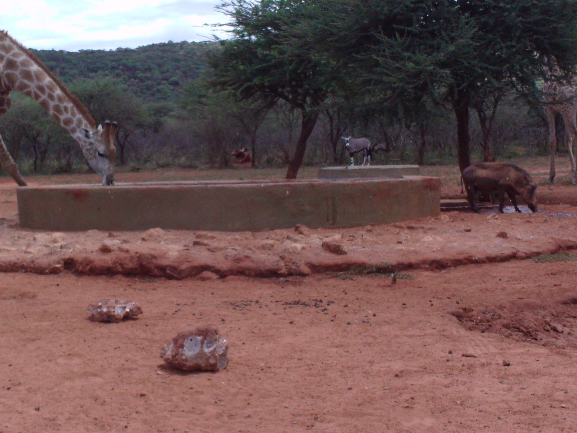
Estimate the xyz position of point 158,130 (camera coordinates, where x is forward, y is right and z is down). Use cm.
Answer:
(3426, -640, -420)

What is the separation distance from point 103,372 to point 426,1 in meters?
9.30

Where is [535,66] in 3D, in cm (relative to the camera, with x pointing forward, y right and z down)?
(1171, 397, -243)

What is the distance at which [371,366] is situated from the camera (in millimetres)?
3862

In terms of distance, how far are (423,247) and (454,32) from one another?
5.17m

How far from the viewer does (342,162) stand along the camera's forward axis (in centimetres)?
2761

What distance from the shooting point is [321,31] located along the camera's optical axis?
475 inches

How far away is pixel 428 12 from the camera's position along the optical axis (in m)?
11.4

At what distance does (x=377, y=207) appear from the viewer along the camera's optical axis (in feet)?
26.4

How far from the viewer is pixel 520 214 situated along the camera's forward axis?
9186 mm

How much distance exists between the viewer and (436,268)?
678 centimetres

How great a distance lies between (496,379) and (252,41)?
13207 millimetres

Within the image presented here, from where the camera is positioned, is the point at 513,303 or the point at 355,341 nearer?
the point at 355,341

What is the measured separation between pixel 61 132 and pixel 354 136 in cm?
1215

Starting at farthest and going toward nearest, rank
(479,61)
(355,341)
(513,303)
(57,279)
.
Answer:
(479,61)
(57,279)
(513,303)
(355,341)

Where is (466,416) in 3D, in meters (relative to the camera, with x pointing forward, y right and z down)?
(3.13, 0.75, 0.85)

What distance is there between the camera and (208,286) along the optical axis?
238 inches

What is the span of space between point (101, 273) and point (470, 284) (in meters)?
3.26

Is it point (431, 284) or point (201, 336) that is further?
point (431, 284)

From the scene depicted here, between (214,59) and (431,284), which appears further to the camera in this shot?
(214,59)

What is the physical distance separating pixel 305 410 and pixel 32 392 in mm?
1283

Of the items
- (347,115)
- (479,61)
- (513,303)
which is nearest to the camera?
(513,303)

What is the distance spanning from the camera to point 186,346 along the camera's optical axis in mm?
3709
